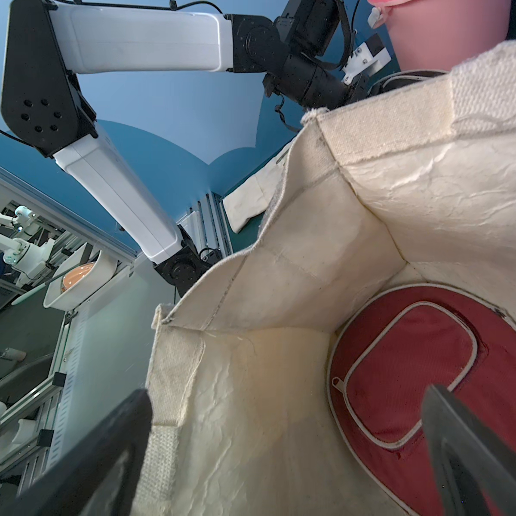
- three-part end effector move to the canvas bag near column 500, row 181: Right 0.12 m; up 0.05 m; forward 0.10 m
